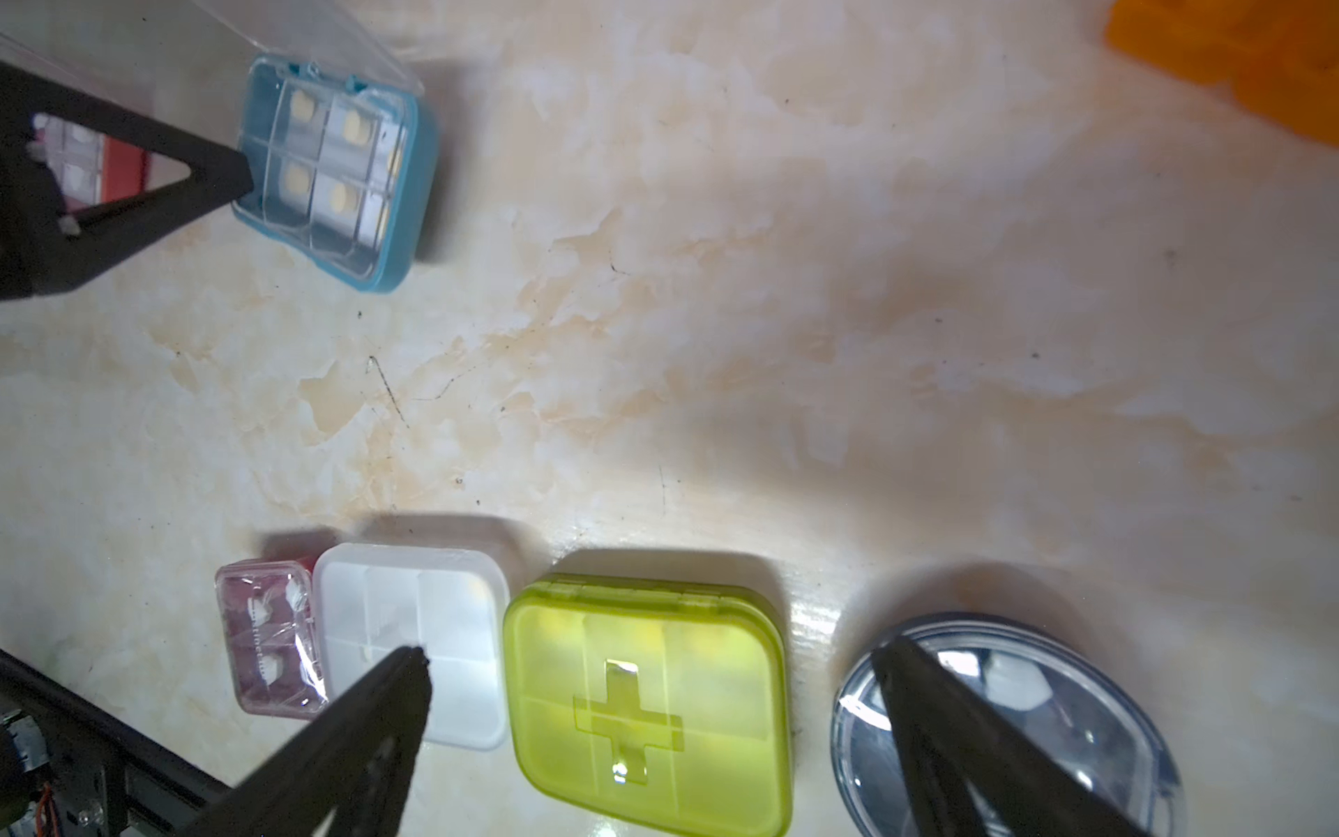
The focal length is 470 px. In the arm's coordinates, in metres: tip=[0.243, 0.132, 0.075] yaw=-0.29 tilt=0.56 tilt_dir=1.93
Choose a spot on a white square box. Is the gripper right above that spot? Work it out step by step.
White square box: pixel (405, 602)
Going straight down, the gripper lands at: (730, 562)
Error right in the image ≈ -0.124 m
Error up in the image ≈ -0.024 m
Image right, in the arm's axes = (cos(yaw), sin(yaw)) = (cos(-0.29), sin(-0.29)) = (0.958, -0.286)
Image up, in the arm's axes = (-sin(yaw), cos(yaw)) = (0.286, 0.958)
Move = error right × image right + error up × image up = -0.124 × (0.958, -0.286) + (-0.024) × (0.286, 0.958) = (-0.126, 0.012) m
New position = tip + move = (0.243, 0.132) + (-0.126, 0.012) = (0.117, 0.144) m
Distance to move = √((-0.126)² + 0.012²) = 0.127 m
Lined up (within 0.02 m)? 0.127 ≥ 0.02, so no
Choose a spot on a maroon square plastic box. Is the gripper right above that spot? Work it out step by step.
Maroon square plastic box: pixel (267, 646)
Going straight down, the gripper lands at: (730, 562)
Error right in the image ≈ -0.218 m
Error up in the image ≈ -0.059 m
Image right, in the arm's axes = (cos(yaw), sin(yaw)) = (cos(-0.29), sin(-0.29)) = (0.958, -0.286)
Image up, in the arm's axes = (-sin(yaw), cos(yaw)) = (0.286, 0.958)
Move = error right × image right + error up × image up = -0.218 × (0.958, -0.286) + (-0.059) × (0.286, 0.958) = (-0.226, 0.006) m
New position = tip + move = (0.243, 0.132) + (-0.226, 0.006) = (0.017, 0.138) m
Distance to move = √((-0.226)² + 0.006²) = 0.226 m
Lined up (within 0.02 m)? 0.226 ≥ 0.02, so no
